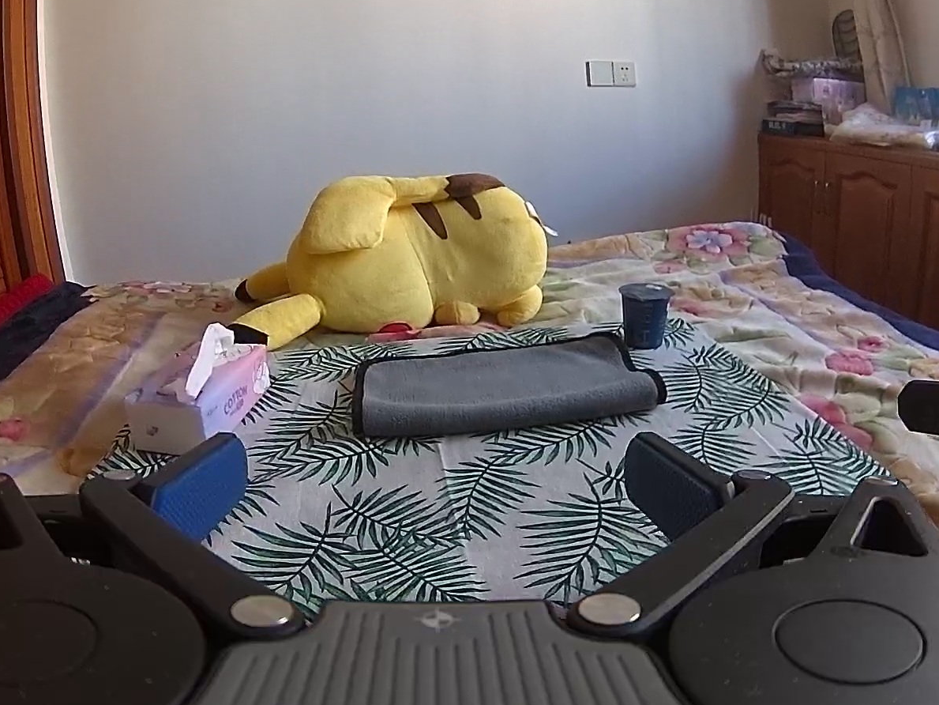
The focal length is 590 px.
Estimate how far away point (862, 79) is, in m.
1.524
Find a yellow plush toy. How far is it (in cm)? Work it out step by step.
Pixel: (419, 252)
Opposite edges: (287, 255), (547, 251)
Apparent size = √((547 − 287)² + (255 − 251)²) = 260 px
Actual size ≈ 38.0 cm
Distance = focal length × actual size / apparent size = 590 × 38.0 / 260 = 86.2 cm
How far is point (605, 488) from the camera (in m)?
0.421
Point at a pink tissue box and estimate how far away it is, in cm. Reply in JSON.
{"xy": [202, 398], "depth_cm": 48.4}
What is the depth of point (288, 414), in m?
0.571
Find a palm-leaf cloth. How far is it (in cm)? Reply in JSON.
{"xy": [435, 513], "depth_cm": 40.7}
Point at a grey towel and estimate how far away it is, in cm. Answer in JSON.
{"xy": [506, 386], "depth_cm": 57.8}
